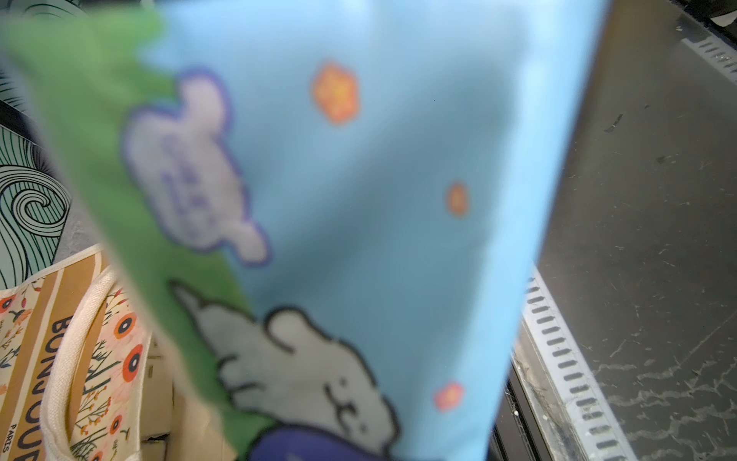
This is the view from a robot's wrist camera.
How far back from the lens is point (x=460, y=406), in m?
0.173 metres
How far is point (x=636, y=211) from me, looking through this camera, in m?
0.314 metres
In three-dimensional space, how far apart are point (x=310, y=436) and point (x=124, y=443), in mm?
239 millimetres
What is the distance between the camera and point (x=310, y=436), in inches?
3.3 inches
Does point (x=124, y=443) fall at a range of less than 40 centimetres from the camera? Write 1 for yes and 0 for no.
1
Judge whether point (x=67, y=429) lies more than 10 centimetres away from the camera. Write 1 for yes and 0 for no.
1
